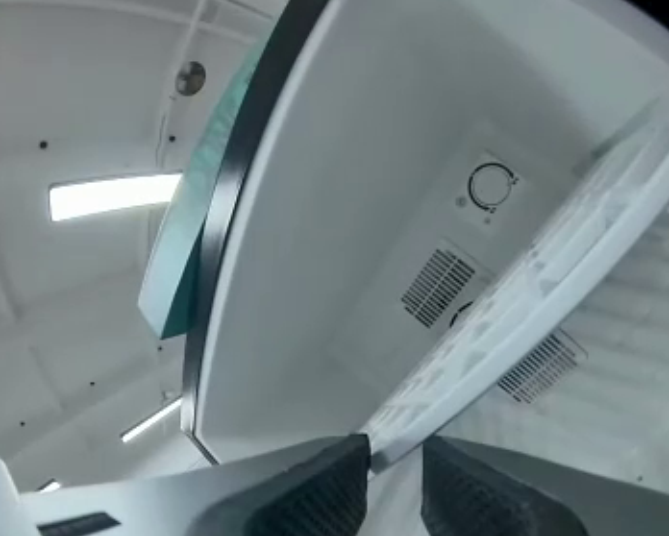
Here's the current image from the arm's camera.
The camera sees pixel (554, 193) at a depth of 8 in.
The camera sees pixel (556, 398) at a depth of 9 in.
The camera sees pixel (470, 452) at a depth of 3 in.
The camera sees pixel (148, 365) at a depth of 133 in.
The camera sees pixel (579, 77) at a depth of 3 in.
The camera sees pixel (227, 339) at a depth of 7 in.
